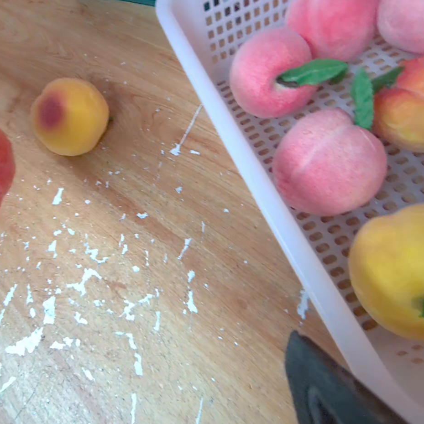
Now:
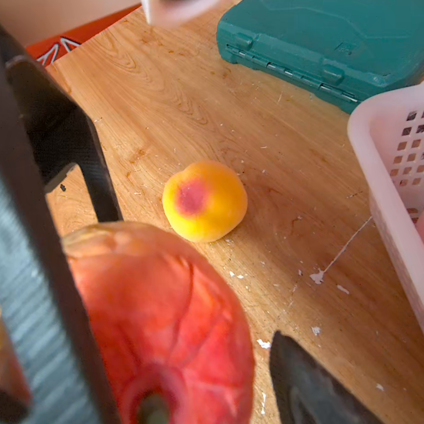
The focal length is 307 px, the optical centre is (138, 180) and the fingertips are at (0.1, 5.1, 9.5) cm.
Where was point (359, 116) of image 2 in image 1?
[161, 0]
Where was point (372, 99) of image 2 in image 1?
out of view
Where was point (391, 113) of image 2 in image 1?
out of view
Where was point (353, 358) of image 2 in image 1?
[206, 198]
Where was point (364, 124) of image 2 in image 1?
[166, 5]
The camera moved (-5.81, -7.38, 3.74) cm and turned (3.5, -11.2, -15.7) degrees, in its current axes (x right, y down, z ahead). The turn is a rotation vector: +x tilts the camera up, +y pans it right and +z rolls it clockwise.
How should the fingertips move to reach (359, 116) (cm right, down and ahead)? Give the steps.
In image 1: (161, 0)
Lens distortion: small
Without the rotation = (161, 0) rotated by (-3.5, 11.2, 15.7) degrees = (268, 37)
Parallax in x = 268 - 359 = -91 px
Pixels from centre = 268 - 138 = 130 px
Depth = (focal length × move right - pixels from centre × move ahead) / parallax = (307 × (-5.81) - 130 × 3.74) / (-91) = (-1783.67 - 486.2) / (-91) = -2269.87 / (-91) = 24.9 cm
Right of the camera ≈ 18.0 cm
Down from the camera ≈ -4.8 cm
Offset = (right, down, depth) - fingertips = (18.0, -4.8, 24.9) - (0.1, 5.1, 9.5) = (17.9, -9.9, 15.4) cm
If I closed now, would that point be between the fingertips? no
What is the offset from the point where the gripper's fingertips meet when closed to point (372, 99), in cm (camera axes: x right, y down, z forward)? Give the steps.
In image 1: out of view, so can't triangulate
Estimated depth ≈ 24.5 cm
Right of the camera ≈ 18.7 cm
Down from the camera ≈ -6.0 cm
Offset = (right, down, depth) - fingertips = (18.7, -6.0, 24.5) - (0.1, 5.1, 9.5) = (18.6, -11.1, 15.0) cm
If I closed now, would that point be between the fingertips? no
